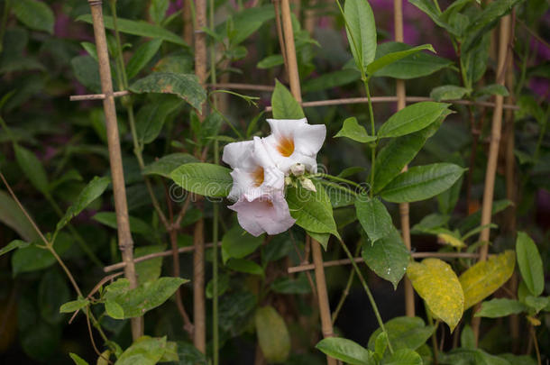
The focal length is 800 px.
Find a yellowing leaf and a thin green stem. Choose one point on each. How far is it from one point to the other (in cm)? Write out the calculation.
Yellowing leaf: pixel (438, 288), depth ≈ 98.4 cm
Thin green stem: pixel (372, 133), depth ≈ 96.4 cm
Gap across the image ≈ 20.7 cm
Depth gap = 98.4 - 96.4 = 2.0 cm
Distance = √(gap across the image² + depth gap²) = √(20.7² + 2.0²) = 20.8 cm
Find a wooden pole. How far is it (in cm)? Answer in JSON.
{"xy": [493, 150], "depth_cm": 110.2}
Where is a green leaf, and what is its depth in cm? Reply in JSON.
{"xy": [137, 29], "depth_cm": 107.1}
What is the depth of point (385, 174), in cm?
98.9
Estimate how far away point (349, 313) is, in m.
1.473
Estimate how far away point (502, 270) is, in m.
1.052
